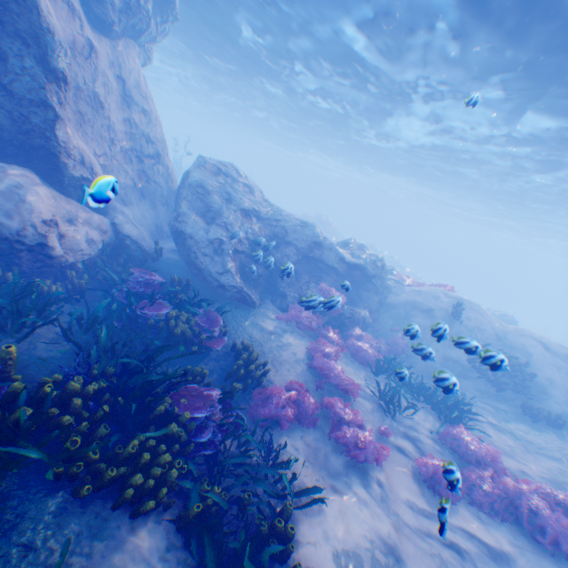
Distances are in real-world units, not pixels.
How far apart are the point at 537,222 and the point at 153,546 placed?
1824 inches

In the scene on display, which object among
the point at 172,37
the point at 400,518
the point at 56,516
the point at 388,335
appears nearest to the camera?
the point at 56,516

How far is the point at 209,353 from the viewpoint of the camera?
309 inches

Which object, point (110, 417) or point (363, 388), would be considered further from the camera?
point (363, 388)

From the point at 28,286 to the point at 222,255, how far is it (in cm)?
582

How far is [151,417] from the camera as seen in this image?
4969 mm

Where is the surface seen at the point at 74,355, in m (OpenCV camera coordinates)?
(-3.98, 1.36, 5.39)

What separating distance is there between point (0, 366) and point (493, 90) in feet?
63.5

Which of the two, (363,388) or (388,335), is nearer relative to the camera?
(363,388)

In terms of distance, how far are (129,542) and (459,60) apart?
1801cm

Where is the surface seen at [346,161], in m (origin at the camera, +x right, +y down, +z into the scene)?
(9.08, -17.84, 41.22)

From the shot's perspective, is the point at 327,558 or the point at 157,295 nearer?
the point at 327,558

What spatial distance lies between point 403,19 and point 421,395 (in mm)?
14319

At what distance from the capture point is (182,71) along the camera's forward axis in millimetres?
28109

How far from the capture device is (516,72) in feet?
37.5

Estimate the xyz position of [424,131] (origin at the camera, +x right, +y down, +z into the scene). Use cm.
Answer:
(1021, -1105, 2061)

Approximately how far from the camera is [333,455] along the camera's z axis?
6684mm

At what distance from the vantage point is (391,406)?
880 centimetres

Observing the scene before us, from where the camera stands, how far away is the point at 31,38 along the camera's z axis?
649cm

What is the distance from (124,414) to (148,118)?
12.7m

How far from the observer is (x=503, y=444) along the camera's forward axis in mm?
9453

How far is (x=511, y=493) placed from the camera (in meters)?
6.88

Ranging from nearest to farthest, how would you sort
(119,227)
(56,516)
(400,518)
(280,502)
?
(56,516) < (280,502) < (400,518) < (119,227)
